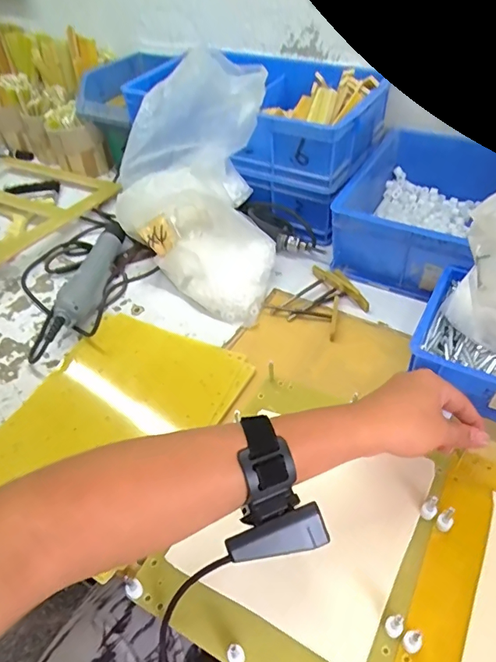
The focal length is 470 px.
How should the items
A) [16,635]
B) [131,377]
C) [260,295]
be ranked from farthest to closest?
[16,635] → [260,295] → [131,377]

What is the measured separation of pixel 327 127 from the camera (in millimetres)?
563

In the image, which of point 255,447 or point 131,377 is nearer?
point 255,447

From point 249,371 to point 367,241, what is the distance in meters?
0.214

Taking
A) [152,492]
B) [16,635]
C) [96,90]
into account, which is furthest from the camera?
[16,635]

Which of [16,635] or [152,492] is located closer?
[152,492]

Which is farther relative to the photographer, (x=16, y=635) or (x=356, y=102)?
(x=16, y=635)

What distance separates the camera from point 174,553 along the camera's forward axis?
15.15 inches

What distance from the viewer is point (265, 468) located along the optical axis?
31.4 centimetres

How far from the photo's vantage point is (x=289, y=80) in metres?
0.744

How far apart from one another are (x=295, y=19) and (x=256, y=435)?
0.626 metres

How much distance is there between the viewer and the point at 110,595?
0.506 meters

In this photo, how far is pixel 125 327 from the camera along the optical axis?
57.0 centimetres

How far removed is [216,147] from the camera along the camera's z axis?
58.8 centimetres

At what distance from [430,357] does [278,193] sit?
0.328 metres

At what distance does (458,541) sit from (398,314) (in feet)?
0.928

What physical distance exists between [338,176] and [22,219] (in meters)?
0.512

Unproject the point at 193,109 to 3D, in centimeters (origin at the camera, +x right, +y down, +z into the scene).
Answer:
(-6.2, -25.2, 53.4)

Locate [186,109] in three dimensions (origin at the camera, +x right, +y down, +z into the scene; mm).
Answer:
(-70, -249, 528)

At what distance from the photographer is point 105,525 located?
0.937 feet

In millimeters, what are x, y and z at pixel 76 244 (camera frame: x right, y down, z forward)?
(-263, -132, 717)

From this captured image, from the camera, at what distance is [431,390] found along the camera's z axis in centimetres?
37.5
